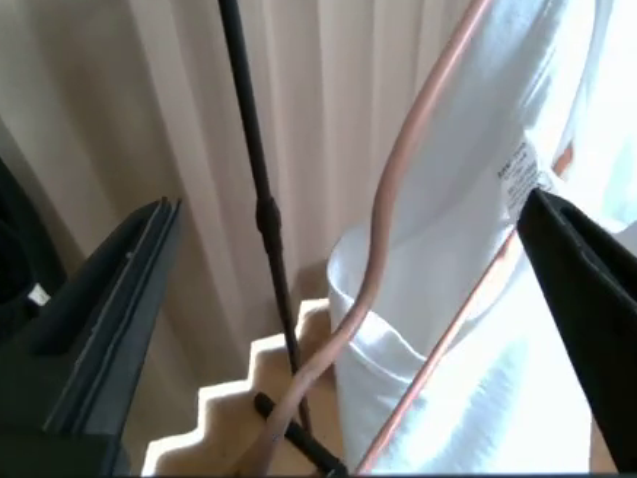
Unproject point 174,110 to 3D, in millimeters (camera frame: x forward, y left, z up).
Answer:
(756, 234, 208)

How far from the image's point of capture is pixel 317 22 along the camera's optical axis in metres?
0.870

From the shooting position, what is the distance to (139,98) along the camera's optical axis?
70.2cm

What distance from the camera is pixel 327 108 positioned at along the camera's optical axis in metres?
1.022

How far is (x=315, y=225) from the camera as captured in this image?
1.234m

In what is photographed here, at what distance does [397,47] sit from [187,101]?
0.522m

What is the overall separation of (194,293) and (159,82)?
0.484 meters

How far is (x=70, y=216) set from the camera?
714mm

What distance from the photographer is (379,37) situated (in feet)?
3.257

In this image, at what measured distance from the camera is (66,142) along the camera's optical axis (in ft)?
2.190

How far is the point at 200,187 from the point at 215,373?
613 millimetres

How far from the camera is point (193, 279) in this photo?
1004mm

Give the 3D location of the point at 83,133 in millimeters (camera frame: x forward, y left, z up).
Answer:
(679, 342, 154)

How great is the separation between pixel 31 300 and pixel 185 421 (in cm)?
101.6

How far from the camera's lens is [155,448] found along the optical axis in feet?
4.078

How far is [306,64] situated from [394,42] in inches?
9.47

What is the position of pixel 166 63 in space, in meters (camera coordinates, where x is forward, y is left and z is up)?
(0.697, 0.227, 0.262)

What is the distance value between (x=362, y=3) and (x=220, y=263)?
0.606 metres
